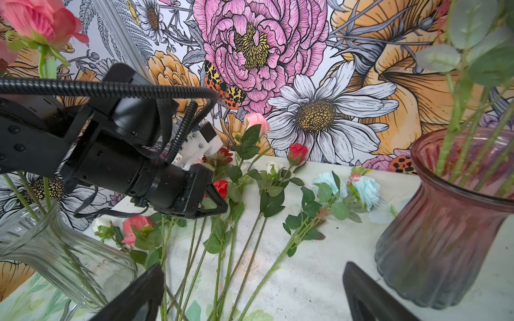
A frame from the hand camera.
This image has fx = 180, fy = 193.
- Work out how far the gripper fingertips are from the pale blue bloom near 366,186. (in cm)
- about 35.0 centimetres
- You're trying to reach the dark vase near 434,243. Move left or right?
- right
- Along the approach axis only, how far from the fingertips to the dark vase near 434,243, in cm?
- about 7.9 centimetres
